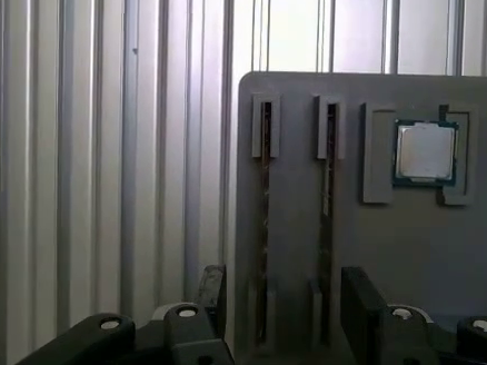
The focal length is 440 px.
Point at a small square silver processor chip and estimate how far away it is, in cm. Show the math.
Pixel: (426, 142)
Edge pixels: (424, 182), (426, 121)
Size in the image = sqrt((426 - 424)^2 + (182 - 121)^2) = 61 px
Physical size ≈ 3.5 cm
Distance = focal length * physical size / size in the image = 440 * 3.5 / 61 = 25.2 cm
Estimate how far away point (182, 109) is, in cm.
26.6
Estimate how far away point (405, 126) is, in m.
0.247
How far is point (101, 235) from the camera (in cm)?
27.0
